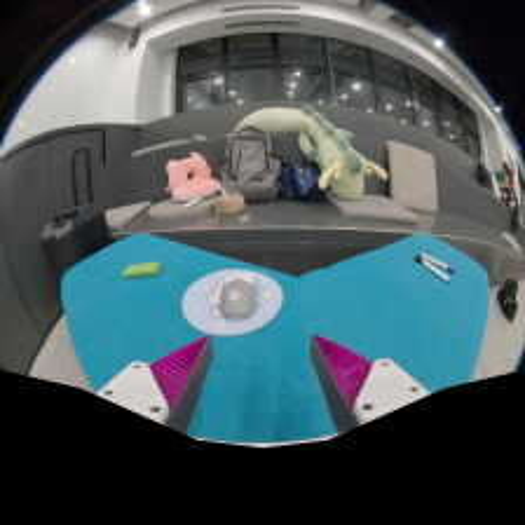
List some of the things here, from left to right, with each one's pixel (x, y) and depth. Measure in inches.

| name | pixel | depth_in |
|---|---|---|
| beige cushion | [118, 219] | 35.4 |
| green eraser | [151, 268] | 18.4 |
| pink plush pillow | [188, 179] | 45.1 |
| round blue mouse pad | [198, 305] | 14.8 |
| gray computer mouse | [237, 298] | 13.3 |
| gray backpack | [249, 167] | 40.3 |
| green dragon plush toy | [343, 169] | 34.0 |
| beige cushion | [371, 207] | 35.6 |
| beige cushion | [411, 169] | 39.9 |

